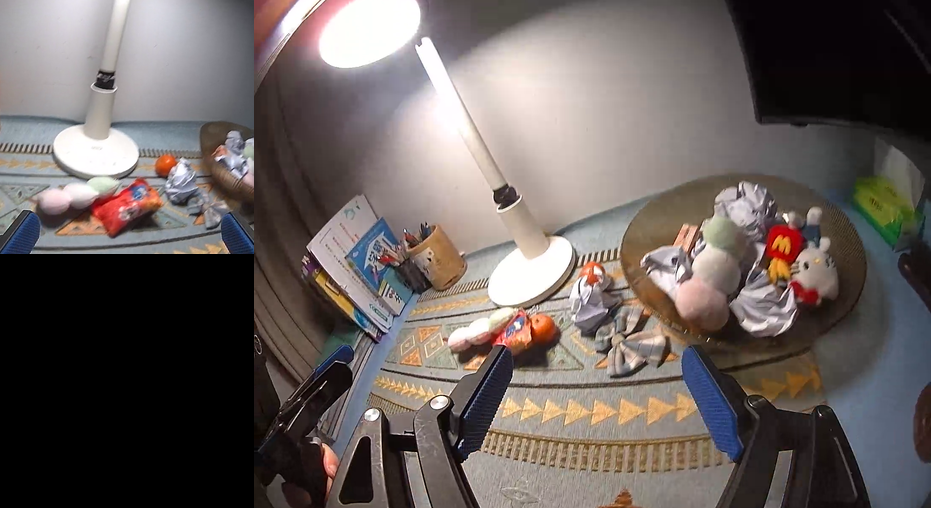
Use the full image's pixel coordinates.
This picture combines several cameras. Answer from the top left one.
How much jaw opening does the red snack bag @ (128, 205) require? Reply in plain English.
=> 45 millimeters
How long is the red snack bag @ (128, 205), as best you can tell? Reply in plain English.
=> close to 84 millimeters
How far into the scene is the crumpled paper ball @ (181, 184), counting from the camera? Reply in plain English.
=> It's 319 millimeters away.
